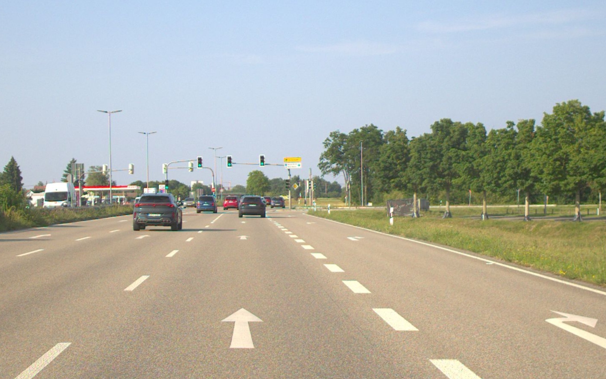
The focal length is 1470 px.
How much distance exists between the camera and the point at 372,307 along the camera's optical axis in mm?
19576

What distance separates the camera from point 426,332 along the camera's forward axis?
16.2m

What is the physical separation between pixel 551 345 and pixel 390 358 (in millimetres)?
2044

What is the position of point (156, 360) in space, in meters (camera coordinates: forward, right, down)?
(13.36, -1.33, 1.55)

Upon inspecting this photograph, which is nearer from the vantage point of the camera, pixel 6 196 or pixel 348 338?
pixel 348 338

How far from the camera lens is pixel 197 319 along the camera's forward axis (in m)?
17.6

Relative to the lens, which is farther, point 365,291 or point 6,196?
point 6,196

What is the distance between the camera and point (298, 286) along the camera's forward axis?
941 inches

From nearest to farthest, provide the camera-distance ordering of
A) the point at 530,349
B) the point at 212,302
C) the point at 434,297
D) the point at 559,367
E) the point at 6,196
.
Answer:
the point at 559,367
the point at 530,349
the point at 212,302
the point at 434,297
the point at 6,196

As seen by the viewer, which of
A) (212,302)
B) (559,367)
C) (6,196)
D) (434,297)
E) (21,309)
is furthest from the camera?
(6,196)

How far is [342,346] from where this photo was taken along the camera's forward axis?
14571 millimetres

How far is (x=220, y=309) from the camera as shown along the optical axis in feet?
62.7

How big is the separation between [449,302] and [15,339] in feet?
24.3

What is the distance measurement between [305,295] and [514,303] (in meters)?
3.12

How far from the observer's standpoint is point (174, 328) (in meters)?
16.5

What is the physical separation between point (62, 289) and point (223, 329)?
6834 mm

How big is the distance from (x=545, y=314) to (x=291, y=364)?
21.8ft

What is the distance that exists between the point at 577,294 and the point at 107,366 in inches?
449

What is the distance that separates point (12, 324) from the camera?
16711 mm

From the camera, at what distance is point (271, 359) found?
44.2ft

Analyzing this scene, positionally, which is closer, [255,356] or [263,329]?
[255,356]

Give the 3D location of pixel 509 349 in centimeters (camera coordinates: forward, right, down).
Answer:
(1457, 204, 157)

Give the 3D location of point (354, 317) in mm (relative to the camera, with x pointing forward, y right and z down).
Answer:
(18093, 633, 1565)
